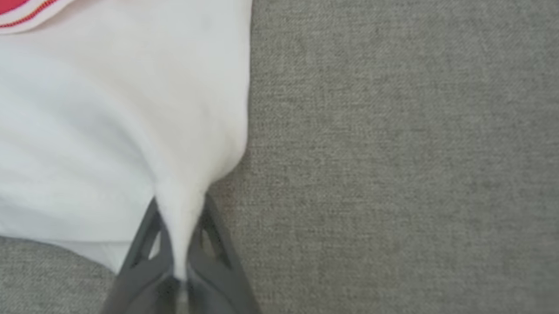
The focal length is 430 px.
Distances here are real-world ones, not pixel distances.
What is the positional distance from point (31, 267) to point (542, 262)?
0.138 m

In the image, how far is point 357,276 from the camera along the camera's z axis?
0.386 ft

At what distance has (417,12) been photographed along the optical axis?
0.475 feet

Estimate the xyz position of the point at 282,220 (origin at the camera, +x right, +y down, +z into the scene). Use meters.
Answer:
(0.000, 0.018, 0.121)

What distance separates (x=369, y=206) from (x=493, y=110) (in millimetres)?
45

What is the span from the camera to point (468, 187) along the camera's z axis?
0.411 ft

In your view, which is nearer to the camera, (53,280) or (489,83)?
(53,280)

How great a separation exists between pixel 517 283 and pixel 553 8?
0.085 metres

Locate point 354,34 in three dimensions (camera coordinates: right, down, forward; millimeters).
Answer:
(23, -39, 141)

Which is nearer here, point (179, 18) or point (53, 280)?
point (53, 280)

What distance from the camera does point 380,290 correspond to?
117 millimetres

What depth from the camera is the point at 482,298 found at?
0.117 m

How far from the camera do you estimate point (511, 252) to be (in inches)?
4.74

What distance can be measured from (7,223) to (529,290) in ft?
0.465

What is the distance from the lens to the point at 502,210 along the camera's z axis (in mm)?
123

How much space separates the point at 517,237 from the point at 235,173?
0.245ft

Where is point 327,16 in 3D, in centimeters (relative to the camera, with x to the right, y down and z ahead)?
(1.5, -4.5, 14.4)

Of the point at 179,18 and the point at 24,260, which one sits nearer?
the point at 24,260

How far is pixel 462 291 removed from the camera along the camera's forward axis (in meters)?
0.117

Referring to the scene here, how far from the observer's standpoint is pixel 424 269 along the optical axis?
119 mm
